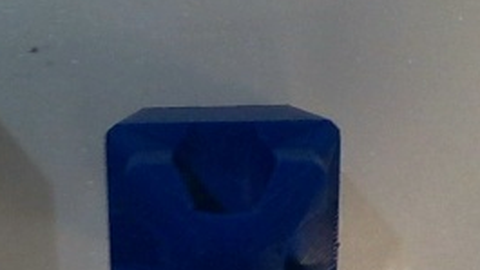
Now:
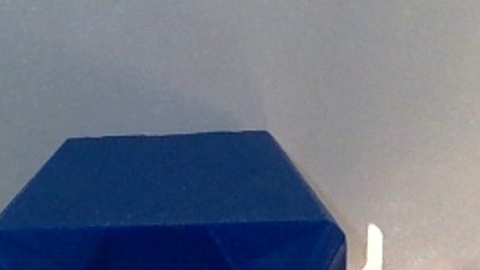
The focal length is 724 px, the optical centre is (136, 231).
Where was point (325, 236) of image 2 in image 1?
[328, 129]
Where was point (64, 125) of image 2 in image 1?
[139, 101]
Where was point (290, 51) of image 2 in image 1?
[308, 45]
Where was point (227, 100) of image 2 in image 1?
[260, 81]
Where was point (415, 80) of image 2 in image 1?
[401, 68]
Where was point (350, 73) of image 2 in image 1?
[352, 62]
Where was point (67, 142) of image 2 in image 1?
[142, 109]
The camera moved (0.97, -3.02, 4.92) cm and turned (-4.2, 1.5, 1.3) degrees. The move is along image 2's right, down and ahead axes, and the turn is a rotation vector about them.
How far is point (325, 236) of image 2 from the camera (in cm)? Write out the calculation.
In image 1: (328, 129)
Lens distortion: small
Corrected for the turn = (328, 129) rotated by (4.2, -1.5, -1.3) degrees = (307, 71)
Disparity in y = 71 − 236 = -165 px
Pixels from centre = 71 − 231 = -160 px
Depth = (focal length × move down − pixels from centre × move ahead) / disparity = (724 × (-3.02) − (-160) × 4.92) / (-165) = (-2186.48 − (-787.2)) / (-165) = -1399.28 / (-165) = 8.5 cm
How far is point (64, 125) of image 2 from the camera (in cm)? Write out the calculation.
In image 1: (139, 101)
Lens distortion: small
Corrected for the turn = (139, 101) rotated by (4.2, -1.5, -1.3) degrees = (116, 46)
Disparity in y = 46 − 125 = -79 px
Pixels from centre = 46 − 231 = -185 px
Depth = (focal length × move down − pixels from centre × move ahead) / disparity = (724 × (-3.02) − (-185) × 4.92) / (-79) = (-2186.48 − (-910.2)) / (-79) = -1276.28 / (-79) = 16.2 cm
